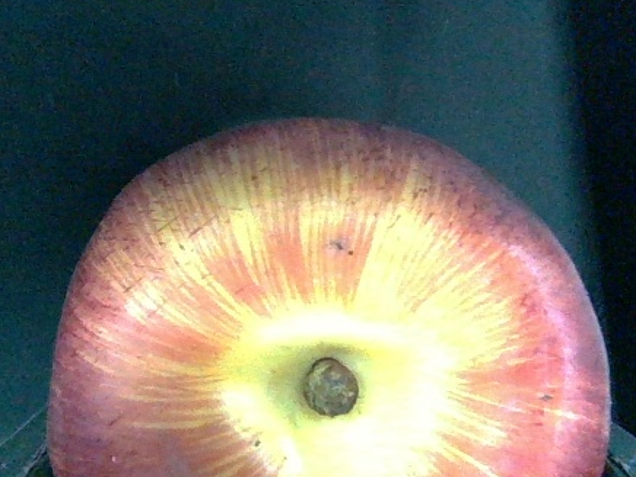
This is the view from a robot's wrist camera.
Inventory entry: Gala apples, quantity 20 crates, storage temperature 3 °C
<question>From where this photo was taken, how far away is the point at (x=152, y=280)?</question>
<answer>6.3 cm</answer>
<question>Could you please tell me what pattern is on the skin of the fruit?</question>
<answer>Streaks radiating from the stem area</answer>
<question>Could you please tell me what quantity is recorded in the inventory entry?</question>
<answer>20 crates</answer>
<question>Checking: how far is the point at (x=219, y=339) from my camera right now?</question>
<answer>6.3 cm</answer>
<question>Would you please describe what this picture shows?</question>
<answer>The picture shows a close-up of a red and yellow apple-like fruit, seen from its stem end, against a dark bluish-green background.</answer>
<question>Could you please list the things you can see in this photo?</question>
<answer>A single fruit that looks like an apple is in view against a dark surface.</answer>
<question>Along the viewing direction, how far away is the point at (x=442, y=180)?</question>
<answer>6.9 cm</answer>
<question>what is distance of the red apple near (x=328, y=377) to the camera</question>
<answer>6.7 cm</answer>
